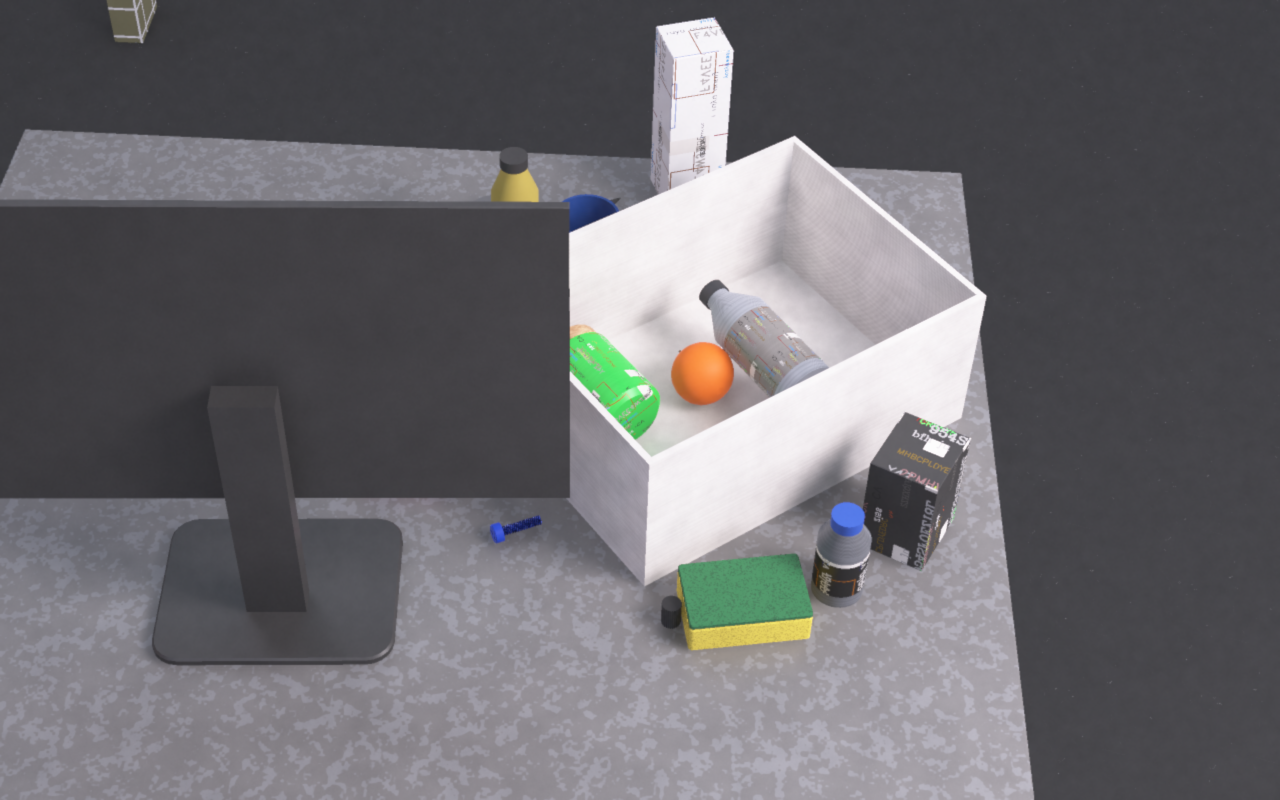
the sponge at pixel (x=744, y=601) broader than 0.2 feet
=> Yep.
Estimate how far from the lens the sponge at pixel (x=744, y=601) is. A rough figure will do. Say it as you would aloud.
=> Six feet.
